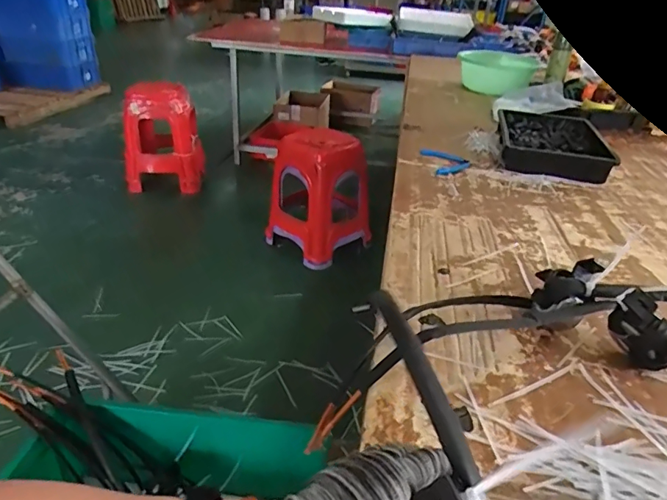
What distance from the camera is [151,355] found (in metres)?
1.469

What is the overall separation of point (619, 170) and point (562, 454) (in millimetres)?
925

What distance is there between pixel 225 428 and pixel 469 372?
563 mm

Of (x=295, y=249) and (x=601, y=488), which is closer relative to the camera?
(x=601, y=488)

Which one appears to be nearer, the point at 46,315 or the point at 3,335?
the point at 46,315

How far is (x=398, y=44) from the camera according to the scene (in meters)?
2.474

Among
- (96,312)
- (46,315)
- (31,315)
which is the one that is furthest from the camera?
(96,312)

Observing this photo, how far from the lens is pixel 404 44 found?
2482 millimetres

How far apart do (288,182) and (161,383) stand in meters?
0.949

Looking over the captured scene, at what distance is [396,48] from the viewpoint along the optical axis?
2459 millimetres

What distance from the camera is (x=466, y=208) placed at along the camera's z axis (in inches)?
36.15

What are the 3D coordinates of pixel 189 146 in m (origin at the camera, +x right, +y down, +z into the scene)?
(-0.755, -0.541, 2.492)

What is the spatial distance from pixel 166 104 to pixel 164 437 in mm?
1873

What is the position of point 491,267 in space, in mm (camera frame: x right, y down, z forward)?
(244, 27, 735)

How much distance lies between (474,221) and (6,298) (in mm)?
962

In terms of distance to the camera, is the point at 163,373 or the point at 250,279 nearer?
the point at 163,373

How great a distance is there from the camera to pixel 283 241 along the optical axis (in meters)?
2.070

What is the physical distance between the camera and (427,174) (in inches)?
41.39

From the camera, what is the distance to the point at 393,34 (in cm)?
255.3

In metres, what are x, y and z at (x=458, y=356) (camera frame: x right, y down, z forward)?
(0.147, 0.125, 0.561)

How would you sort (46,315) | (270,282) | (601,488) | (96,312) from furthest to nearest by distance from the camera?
(270,282) → (96,312) → (46,315) → (601,488)

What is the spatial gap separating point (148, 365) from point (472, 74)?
1519mm

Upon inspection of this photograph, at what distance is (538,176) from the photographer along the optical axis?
1.077 metres
